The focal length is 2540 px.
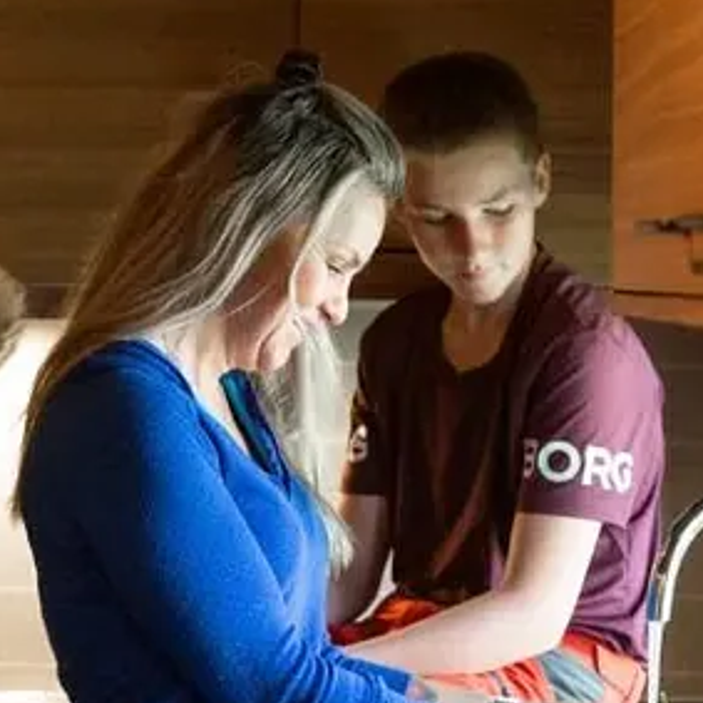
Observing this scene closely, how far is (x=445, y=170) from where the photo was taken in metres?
2.80

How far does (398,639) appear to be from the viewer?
2.71 meters

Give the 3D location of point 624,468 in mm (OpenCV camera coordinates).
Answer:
(293, 126, 2762)

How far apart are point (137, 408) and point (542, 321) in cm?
87

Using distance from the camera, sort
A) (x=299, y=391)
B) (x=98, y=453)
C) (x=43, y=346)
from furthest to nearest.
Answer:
(x=43, y=346)
(x=299, y=391)
(x=98, y=453)

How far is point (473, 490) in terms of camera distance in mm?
2949

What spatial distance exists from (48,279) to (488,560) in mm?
823

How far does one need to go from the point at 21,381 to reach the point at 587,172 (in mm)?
1004

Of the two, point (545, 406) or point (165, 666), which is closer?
point (165, 666)

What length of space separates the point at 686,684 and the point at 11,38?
1.43m

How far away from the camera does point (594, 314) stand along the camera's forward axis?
9.33 ft

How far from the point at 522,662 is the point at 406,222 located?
1.72ft

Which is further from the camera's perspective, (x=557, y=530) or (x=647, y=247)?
(x=557, y=530)

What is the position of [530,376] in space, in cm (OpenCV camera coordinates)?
(20, 3, 283)

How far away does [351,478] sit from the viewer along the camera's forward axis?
313cm

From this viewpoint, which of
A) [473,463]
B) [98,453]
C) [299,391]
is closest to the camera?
[98,453]

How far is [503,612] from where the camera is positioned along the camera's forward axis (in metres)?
2.70

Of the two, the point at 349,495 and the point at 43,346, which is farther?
the point at 43,346

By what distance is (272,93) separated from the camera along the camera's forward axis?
7.23 ft

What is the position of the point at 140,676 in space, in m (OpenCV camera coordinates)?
(-0.18, 0.27, 2.12)

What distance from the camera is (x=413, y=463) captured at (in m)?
3.05

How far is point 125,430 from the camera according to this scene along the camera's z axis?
6.77 feet

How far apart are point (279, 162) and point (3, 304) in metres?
0.71
